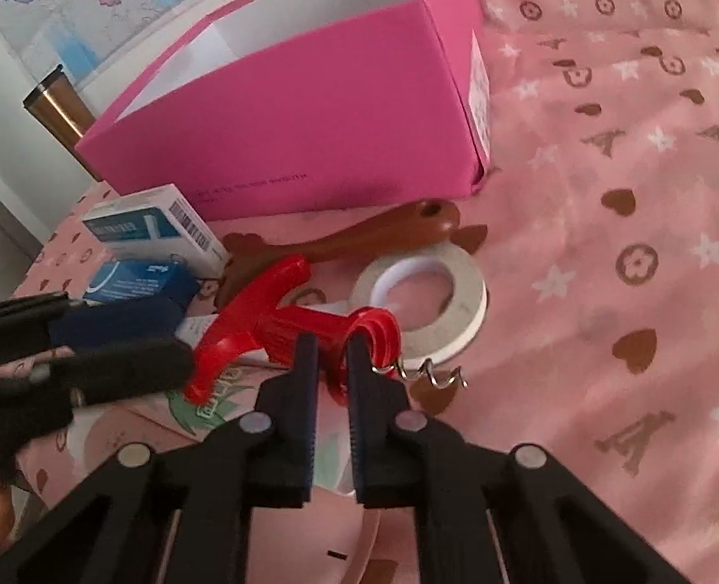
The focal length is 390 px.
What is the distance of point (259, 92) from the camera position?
16.2 centimetres

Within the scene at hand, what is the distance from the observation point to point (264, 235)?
24.2 cm

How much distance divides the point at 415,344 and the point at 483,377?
29 millimetres

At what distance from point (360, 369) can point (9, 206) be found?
1577 millimetres

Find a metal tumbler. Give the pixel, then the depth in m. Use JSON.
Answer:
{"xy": [56, 113], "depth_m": 0.399}

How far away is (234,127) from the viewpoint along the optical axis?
18.6cm

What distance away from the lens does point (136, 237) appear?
22.7cm

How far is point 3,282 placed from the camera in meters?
0.987

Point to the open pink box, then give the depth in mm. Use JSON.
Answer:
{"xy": [321, 103], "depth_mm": 161}

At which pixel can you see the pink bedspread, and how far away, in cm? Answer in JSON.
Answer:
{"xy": [665, 230], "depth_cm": 13.2}

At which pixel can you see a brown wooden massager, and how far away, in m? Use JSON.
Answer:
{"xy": [340, 243], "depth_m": 0.187}

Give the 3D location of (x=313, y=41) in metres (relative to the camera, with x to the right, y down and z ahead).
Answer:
(-0.017, -0.099, 0.133)

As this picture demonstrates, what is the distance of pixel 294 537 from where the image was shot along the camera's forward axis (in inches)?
4.72

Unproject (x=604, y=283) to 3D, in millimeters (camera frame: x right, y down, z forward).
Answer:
(98, -1, 135)

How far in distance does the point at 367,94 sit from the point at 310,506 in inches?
6.51

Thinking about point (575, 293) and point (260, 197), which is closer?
point (575, 293)

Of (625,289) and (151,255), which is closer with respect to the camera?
(625,289)

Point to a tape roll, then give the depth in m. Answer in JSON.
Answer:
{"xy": [429, 300], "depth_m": 0.168}

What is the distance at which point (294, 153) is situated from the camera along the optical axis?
19.5cm

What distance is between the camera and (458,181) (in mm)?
185

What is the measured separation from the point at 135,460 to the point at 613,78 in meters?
0.298

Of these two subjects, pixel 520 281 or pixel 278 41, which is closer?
pixel 520 281

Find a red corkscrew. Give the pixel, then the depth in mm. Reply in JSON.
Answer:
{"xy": [276, 323], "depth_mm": 142}
